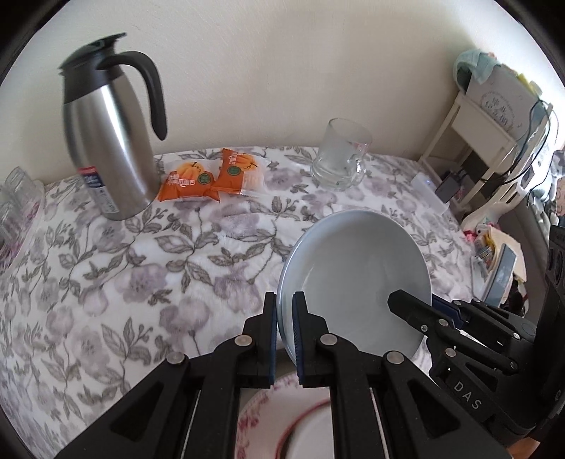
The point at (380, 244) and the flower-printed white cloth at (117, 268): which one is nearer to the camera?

point at (380, 244)

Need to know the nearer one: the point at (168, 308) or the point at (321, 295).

point at (321, 295)

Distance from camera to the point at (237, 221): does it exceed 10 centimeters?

Yep.

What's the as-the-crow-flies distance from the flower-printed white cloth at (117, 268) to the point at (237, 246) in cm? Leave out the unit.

18.0

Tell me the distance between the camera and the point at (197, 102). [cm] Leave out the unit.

32.3

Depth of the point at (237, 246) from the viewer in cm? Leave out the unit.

29.1

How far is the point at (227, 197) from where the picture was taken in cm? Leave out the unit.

32.5

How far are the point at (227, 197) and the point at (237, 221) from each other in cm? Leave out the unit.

5.4

